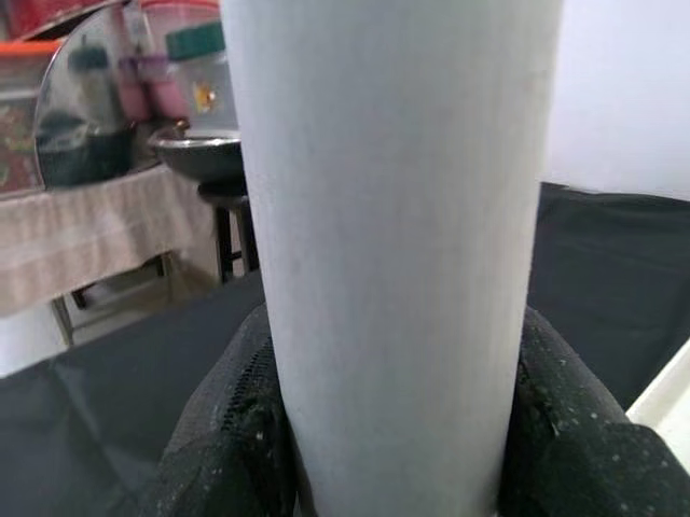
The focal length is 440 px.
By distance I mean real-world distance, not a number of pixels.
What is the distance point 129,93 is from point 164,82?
6.5 centimetres

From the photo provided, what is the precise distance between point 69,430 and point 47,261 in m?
0.535

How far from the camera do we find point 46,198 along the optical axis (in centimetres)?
72.1

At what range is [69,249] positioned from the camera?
75.6 cm

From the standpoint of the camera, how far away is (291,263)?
0.054m

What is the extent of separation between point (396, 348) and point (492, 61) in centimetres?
3.3

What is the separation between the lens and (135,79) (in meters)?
0.811

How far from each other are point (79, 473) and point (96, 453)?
0.047 ft

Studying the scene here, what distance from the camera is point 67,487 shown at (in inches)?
10.41

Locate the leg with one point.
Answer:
(400,217)

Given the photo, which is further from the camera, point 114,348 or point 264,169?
point 114,348

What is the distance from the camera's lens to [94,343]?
0.387 meters

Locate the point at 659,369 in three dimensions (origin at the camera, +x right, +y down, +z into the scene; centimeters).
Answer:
(22.6, 8.3, 31.2)

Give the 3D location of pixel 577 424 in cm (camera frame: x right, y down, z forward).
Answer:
(3.0, 2.2, 5.6)

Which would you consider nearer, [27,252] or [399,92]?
[399,92]

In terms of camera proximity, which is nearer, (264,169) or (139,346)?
(264,169)

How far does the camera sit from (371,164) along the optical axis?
0.156ft

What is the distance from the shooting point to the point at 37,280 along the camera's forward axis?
72.4 cm
